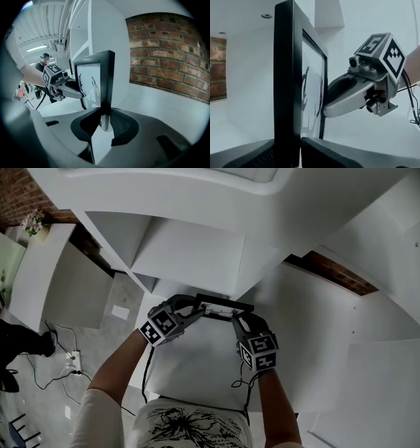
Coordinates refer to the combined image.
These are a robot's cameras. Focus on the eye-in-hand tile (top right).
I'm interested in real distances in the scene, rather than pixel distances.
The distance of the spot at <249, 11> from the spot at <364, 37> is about 828 mm.
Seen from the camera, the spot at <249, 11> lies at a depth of 106 mm.
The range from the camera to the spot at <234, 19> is 119 mm.
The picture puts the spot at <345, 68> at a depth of 826 mm.
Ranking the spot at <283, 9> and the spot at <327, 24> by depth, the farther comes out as the spot at <327, 24>.
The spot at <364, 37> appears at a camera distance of 762 mm.
